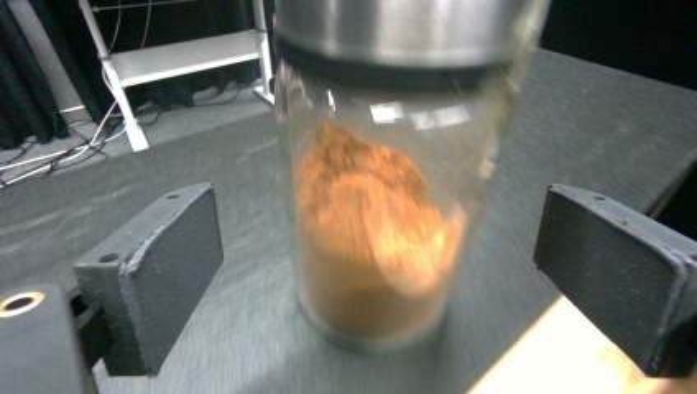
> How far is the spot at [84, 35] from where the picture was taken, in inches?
66 in.
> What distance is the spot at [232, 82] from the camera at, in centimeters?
228 cm.
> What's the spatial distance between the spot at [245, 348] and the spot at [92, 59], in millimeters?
2112 mm.
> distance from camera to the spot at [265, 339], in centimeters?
21 cm.
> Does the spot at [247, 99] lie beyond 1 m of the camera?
Yes.
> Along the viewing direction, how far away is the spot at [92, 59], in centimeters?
175 cm.
